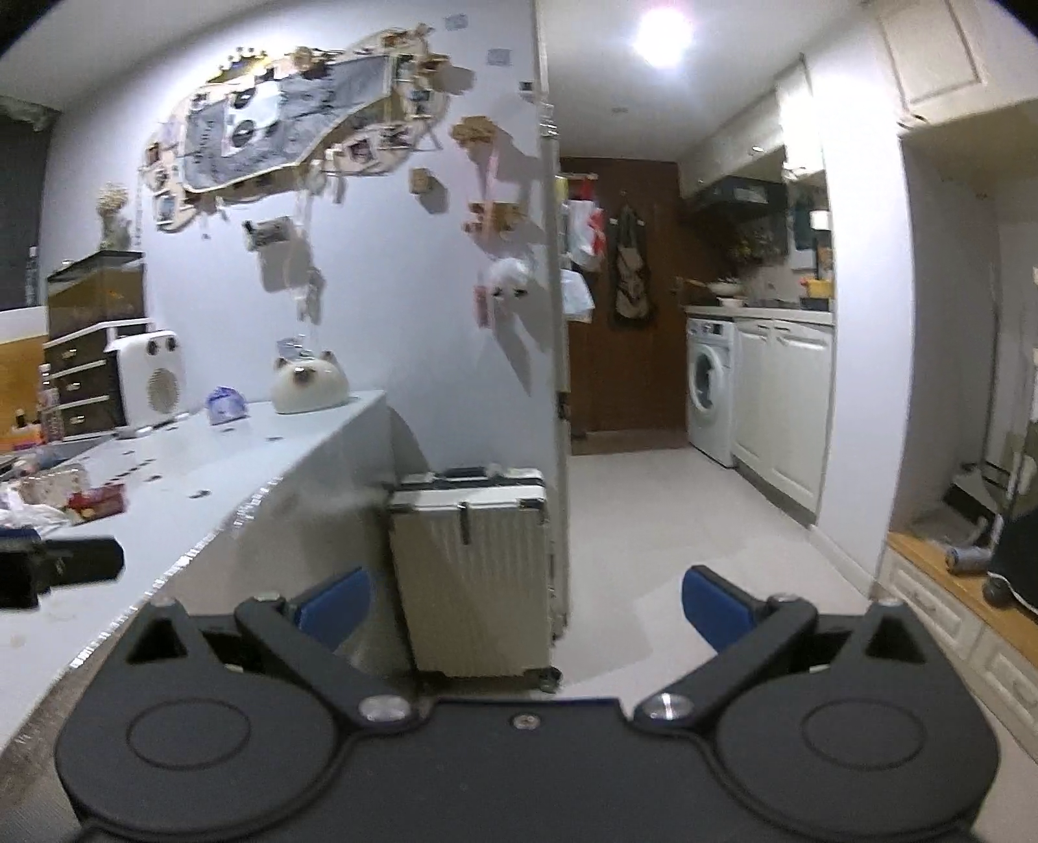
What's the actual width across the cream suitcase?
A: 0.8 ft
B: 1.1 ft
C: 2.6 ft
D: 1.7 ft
B
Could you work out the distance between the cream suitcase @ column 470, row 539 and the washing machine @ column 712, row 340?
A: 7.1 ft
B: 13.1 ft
A
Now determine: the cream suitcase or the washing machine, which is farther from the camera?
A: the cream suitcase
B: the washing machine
B
